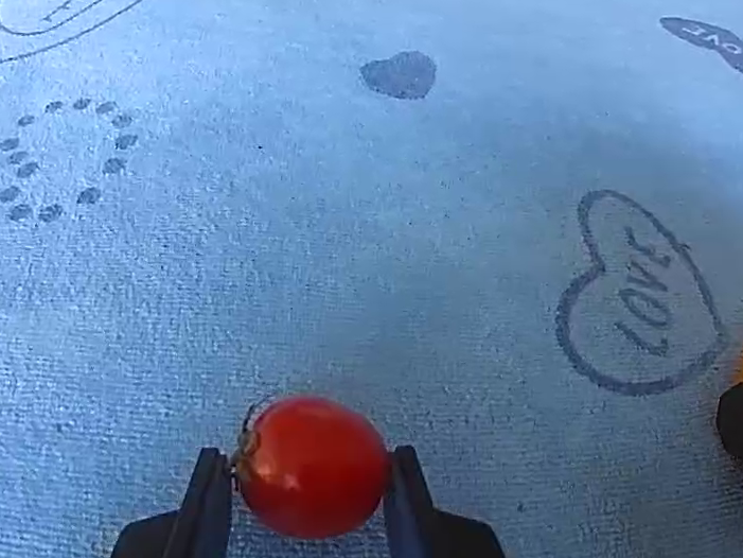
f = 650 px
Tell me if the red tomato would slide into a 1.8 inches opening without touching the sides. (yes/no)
yes

